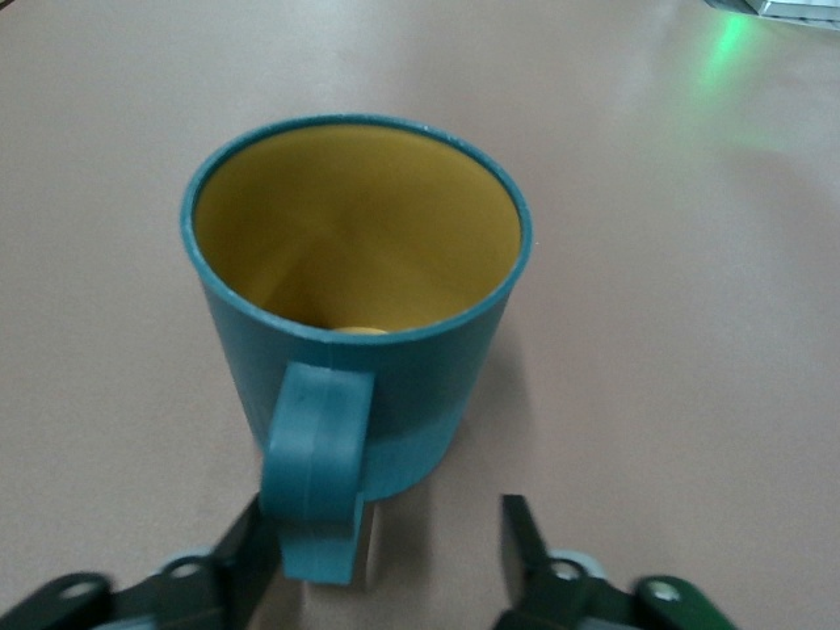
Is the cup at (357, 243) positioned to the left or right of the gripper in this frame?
Left!

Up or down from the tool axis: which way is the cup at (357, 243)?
Up.

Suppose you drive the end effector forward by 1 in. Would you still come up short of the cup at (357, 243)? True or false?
False.

